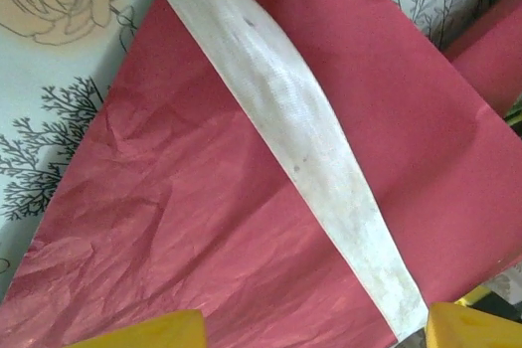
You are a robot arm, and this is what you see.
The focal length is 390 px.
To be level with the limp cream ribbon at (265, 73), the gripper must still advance 0.05 metres.
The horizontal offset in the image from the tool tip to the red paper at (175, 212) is 0.05 metres left.
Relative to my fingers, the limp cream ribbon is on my left.
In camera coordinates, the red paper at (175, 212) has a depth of 0.14 metres.
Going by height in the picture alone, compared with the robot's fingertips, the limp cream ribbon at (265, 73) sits higher.
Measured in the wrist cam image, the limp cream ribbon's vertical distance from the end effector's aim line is 0.05 metres up.
